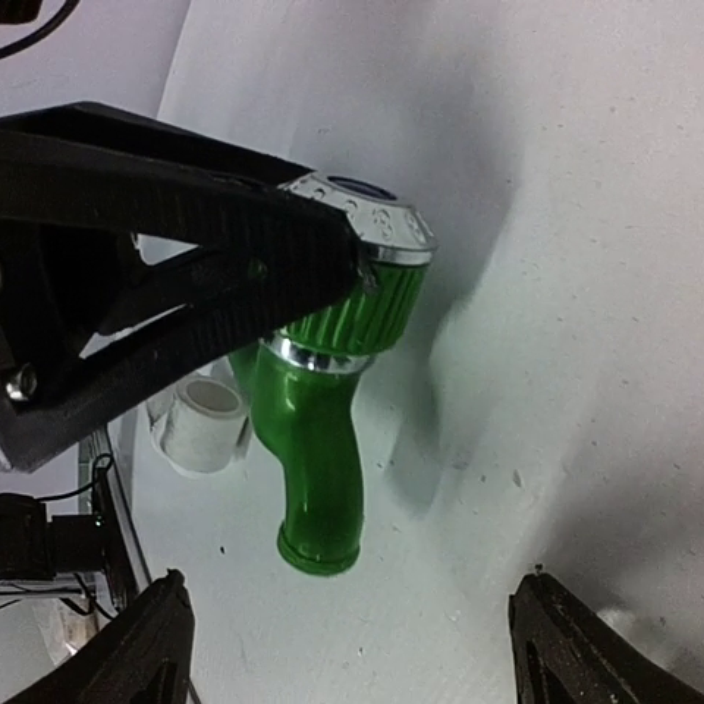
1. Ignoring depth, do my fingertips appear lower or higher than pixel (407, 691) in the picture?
higher
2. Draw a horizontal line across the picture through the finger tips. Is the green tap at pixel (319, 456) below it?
no
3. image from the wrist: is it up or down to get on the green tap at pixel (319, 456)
up
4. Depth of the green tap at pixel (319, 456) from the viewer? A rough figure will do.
4 in
